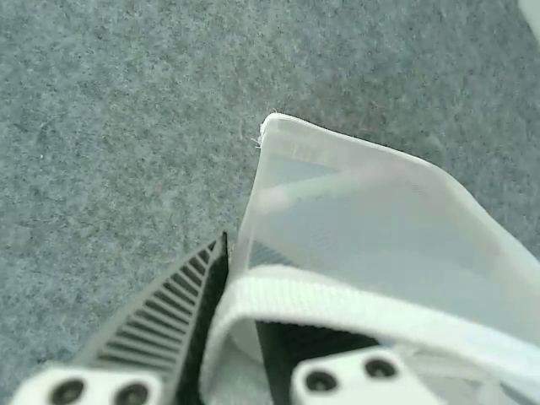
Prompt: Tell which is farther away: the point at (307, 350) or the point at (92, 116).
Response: the point at (92, 116)

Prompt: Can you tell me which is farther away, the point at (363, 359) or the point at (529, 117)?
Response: the point at (529, 117)

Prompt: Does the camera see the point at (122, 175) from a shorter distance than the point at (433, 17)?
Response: yes

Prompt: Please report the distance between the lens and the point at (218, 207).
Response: 0.267m

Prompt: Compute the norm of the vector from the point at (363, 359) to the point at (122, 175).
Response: 0.210m

